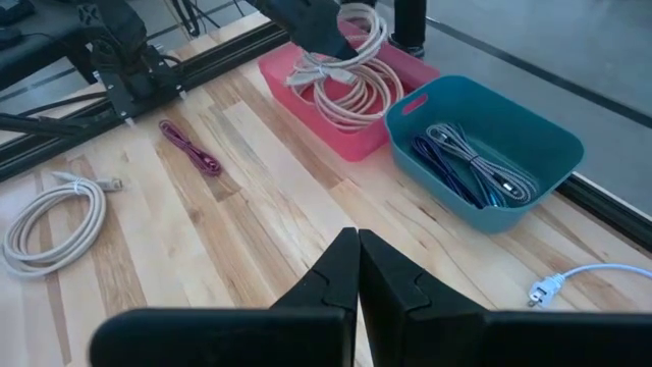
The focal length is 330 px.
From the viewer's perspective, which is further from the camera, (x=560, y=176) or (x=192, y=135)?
(x=192, y=135)

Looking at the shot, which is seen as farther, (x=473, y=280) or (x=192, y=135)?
(x=192, y=135)

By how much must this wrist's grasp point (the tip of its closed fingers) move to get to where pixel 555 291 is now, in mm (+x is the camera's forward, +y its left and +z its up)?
(227, -224, -89)

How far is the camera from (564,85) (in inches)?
71.86

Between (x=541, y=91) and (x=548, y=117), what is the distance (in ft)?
0.705

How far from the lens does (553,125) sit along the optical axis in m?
0.375

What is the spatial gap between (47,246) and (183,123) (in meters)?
0.272

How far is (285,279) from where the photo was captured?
393mm

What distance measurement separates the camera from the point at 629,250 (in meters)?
0.359

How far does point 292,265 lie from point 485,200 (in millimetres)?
248

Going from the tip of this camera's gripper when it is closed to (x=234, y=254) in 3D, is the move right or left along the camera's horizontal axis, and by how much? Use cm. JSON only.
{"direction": "left", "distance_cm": 12.7}

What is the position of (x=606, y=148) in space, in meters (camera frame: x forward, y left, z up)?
(1.536, -1.309, 0.175)

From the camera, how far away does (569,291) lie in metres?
0.343

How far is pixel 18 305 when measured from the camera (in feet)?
1.364

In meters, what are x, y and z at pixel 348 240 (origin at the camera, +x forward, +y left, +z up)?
(0.094, -0.006, -0.015)

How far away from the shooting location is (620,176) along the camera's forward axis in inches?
56.59

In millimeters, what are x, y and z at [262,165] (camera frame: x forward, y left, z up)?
(506, 98, 30)

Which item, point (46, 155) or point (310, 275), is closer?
point (310, 275)

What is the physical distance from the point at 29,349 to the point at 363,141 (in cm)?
47.0

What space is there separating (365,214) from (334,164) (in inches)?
3.81

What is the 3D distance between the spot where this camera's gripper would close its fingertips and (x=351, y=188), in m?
0.352

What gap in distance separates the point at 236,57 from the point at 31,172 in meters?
0.417

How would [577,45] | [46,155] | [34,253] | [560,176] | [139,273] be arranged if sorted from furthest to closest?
[577,45]
[46,155]
[34,253]
[139,273]
[560,176]

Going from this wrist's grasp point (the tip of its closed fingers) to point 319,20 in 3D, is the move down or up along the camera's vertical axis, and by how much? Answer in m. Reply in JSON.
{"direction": "up", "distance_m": 0.206}

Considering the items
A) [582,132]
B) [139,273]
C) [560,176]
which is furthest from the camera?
[582,132]

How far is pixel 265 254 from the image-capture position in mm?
416

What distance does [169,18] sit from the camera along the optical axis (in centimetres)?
272.3
